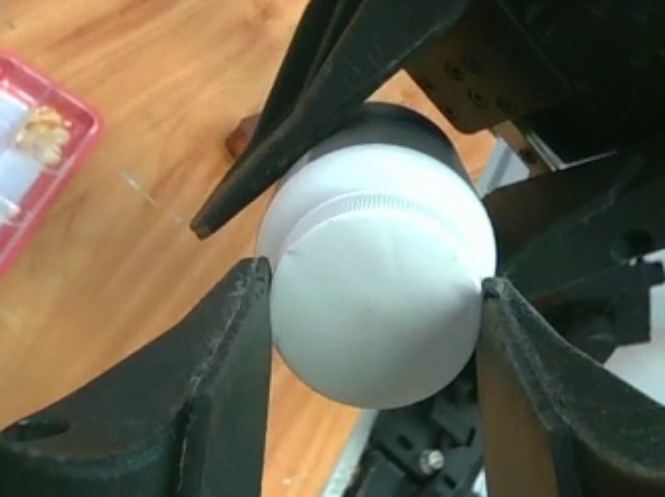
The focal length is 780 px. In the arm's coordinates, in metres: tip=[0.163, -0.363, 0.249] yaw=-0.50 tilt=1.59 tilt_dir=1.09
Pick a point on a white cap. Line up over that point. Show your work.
White cap: at (378, 240)
Spot straight below the gripper: (383, 289)
Gap right in the image ≈ -0.012 m
Gap up in the image ≈ -0.002 m
Image right, in the arm's axes = (cos(yaw), sin(yaw)) = (cos(-0.50), sin(-0.50)) = (0.878, -0.479)
Image up, in the arm's axes = (-sin(yaw), cos(yaw)) = (0.479, 0.878)
Move = gap right × image right + gap up × image up = -0.012 × (0.878, -0.479) + (-0.002) × (0.479, 0.878) = (-0.011, 0.004) m
Goal = tip + move = (0.163, -0.363) + (-0.011, 0.004) = (0.152, -0.359) m
Length of the move = √((-0.011)² + 0.004²) = 0.012 m
Lined up already (within 0.02 m)? 0.012 < 0.02, so yes
